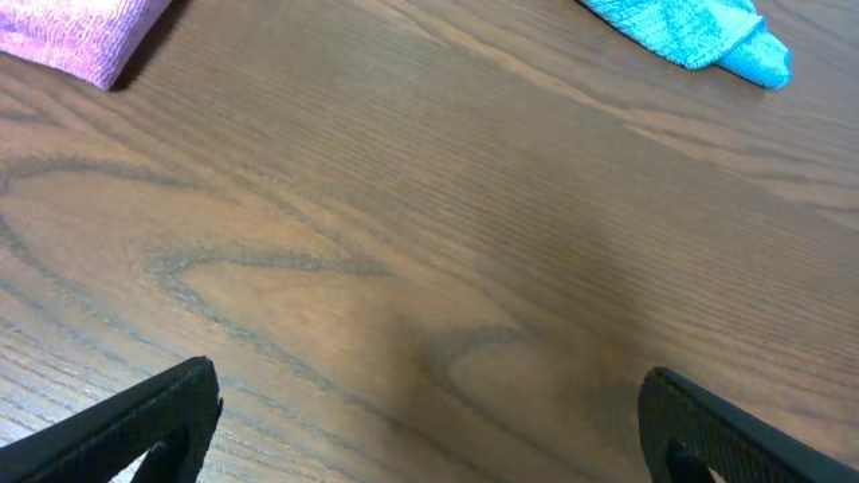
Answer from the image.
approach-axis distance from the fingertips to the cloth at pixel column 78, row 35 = 185 mm.
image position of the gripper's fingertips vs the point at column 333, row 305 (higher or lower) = Lower.
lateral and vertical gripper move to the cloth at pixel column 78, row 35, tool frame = 189 mm left, then 75 mm up.
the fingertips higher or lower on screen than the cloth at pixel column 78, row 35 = Lower.
